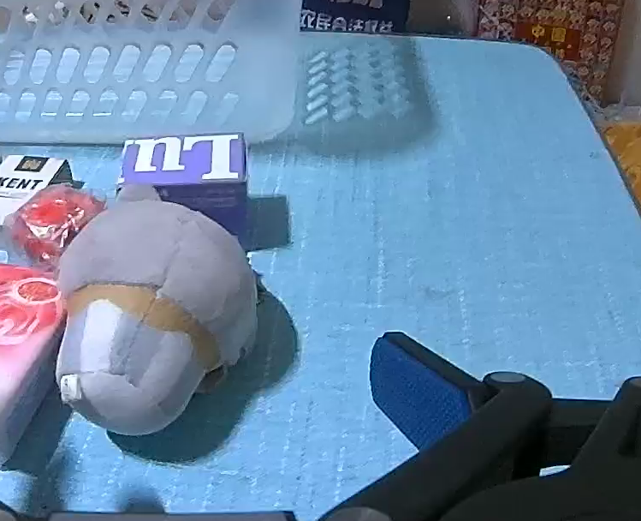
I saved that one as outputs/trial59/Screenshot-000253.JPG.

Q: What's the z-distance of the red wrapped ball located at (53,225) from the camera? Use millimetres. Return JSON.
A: {"result_mm": 239}
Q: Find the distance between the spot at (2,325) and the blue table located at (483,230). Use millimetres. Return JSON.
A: {"result_mm": 214}
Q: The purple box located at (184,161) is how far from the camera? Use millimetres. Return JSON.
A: {"result_mm": 261}
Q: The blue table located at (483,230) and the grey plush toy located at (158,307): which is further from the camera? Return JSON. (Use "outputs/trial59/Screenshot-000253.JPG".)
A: {"result": "blue table"}
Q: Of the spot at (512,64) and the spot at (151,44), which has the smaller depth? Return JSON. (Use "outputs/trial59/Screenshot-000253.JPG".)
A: {"result": "spot at (151,44)"}
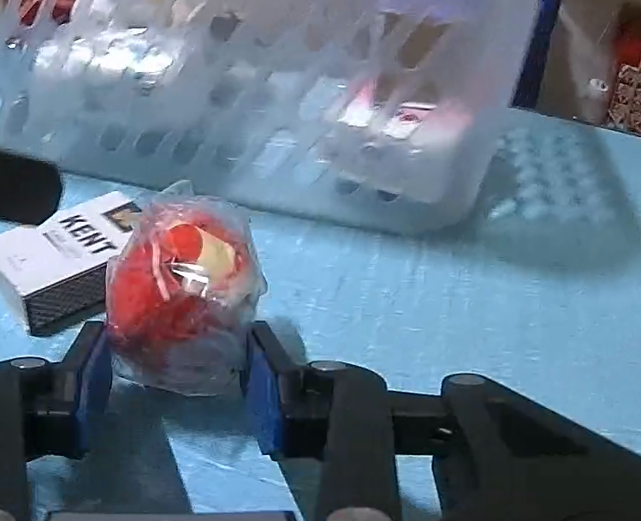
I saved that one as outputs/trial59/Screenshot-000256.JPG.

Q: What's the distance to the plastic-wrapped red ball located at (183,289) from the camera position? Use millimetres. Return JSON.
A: {"result_mm": 129}
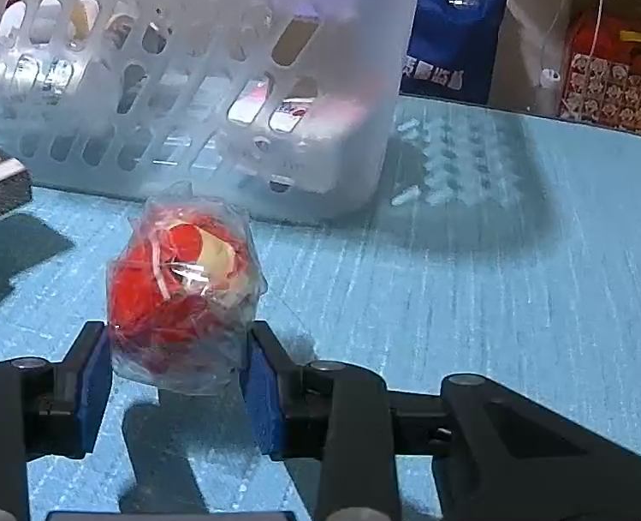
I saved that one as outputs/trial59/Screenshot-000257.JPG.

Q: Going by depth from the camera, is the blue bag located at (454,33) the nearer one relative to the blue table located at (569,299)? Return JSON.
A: {"result": false}
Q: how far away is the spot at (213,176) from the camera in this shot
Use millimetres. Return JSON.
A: {"result_mm": 250}
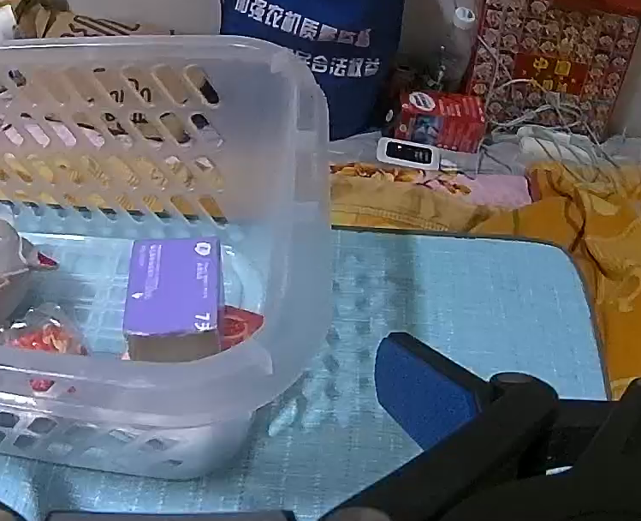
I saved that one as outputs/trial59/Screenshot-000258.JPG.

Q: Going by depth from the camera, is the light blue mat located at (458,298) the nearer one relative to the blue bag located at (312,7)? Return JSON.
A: {"result": true}
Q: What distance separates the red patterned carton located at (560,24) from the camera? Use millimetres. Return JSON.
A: {"result_mm": 862}
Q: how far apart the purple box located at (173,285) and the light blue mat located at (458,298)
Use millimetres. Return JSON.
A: {"result_mm": 174}
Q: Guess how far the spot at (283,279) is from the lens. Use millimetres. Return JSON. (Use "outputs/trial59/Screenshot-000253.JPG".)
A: {"result_mm": 268}
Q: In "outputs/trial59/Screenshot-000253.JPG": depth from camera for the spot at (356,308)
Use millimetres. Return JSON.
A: {"result_mm": 257}
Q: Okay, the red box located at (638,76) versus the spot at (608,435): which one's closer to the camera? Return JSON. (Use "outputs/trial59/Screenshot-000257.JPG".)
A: {"result": "spot at (608,435)"}
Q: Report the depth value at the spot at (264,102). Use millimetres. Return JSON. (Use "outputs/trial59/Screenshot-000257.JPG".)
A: {"result_mm": 227}
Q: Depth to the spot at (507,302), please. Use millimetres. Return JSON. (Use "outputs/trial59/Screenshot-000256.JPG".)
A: {"result_mm": 222}
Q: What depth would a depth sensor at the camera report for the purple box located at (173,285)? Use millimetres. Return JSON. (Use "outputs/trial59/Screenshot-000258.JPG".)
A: {"result_mm": 257}
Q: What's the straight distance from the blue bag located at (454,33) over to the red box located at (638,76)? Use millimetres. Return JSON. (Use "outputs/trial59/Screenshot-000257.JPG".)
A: {"result_mm": 322}
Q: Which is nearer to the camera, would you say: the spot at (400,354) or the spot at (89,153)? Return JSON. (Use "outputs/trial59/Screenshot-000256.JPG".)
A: {"result": "spot at (400,354)"}
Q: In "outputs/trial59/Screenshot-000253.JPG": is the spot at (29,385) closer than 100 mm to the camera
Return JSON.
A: {"result": false}
